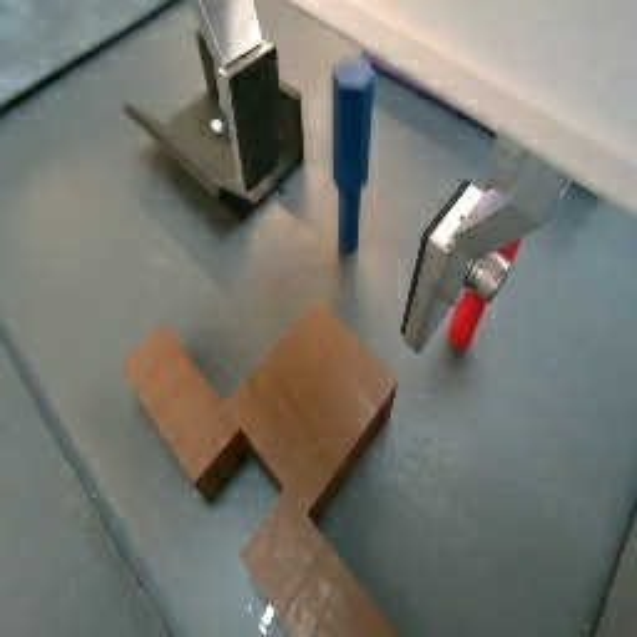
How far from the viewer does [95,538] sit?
195 millimetres

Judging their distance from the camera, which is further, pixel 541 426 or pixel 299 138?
pixel 299 138

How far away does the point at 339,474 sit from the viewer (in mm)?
197

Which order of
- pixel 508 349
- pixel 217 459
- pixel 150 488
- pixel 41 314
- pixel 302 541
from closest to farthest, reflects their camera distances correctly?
pixel 302 541 → pixel 217 459 → pixel 150 488 → pixel 508 349 → pixel 41 314

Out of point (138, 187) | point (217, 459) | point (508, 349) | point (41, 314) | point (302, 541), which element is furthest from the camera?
point (138, 187)

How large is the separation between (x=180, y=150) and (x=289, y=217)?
88 millimetres

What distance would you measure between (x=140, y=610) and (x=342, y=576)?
0.10 meters

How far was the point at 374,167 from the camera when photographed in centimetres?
32.0

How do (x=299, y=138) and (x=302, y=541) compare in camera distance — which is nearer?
(x=302, y=541)

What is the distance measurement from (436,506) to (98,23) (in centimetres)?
47.7

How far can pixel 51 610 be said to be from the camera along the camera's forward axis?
171 millimetres

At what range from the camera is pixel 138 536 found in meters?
0.21

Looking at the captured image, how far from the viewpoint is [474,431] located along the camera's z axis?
222 mm

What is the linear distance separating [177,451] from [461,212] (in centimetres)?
15.7

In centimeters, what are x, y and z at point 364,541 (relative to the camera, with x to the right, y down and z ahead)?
(2.8, 8.7, 20.1)

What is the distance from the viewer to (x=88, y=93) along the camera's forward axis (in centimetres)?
38.8

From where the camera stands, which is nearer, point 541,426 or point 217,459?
point 217,459

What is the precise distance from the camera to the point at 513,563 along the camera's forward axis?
0.632 feet

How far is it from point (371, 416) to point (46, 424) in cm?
19.1

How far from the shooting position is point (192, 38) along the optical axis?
0.42 metres

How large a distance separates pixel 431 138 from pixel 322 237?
0.413 feet

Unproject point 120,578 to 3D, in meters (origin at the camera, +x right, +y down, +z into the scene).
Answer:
(-0.094, 0.096, 0.189)

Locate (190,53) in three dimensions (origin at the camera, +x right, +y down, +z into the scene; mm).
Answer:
(-129, -211, 410)
